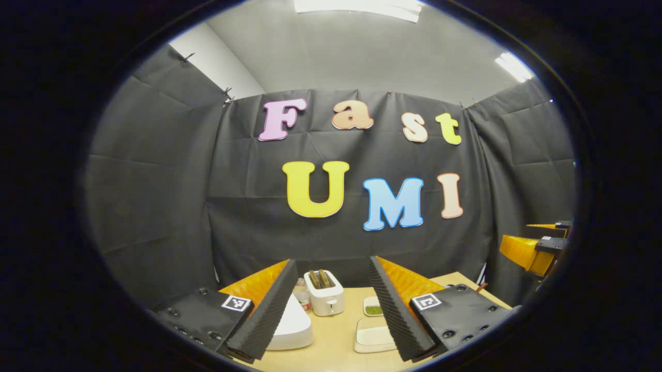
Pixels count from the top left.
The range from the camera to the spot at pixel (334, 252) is 81.3 centimetres.
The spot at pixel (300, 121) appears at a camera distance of 89.0 centimetres.
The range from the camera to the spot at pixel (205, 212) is 76.7 centimetres.
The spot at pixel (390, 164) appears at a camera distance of 84.1 centimetres.
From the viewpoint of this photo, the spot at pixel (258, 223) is 80.8 centimetres away.
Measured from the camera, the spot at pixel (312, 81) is 216.3 centimetres away.
